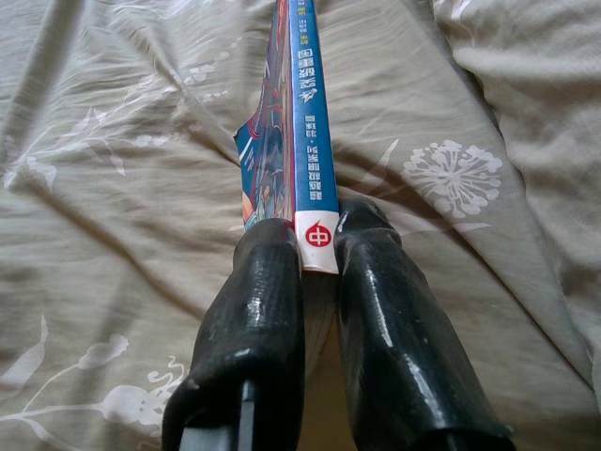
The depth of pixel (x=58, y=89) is 392 mm.
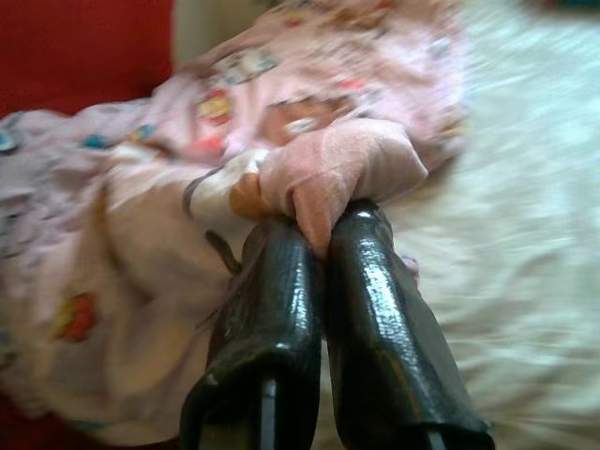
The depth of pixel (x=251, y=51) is 968 mm.
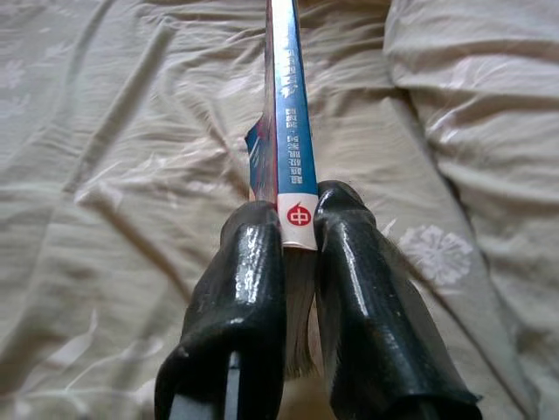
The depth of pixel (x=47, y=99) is 535 mm.
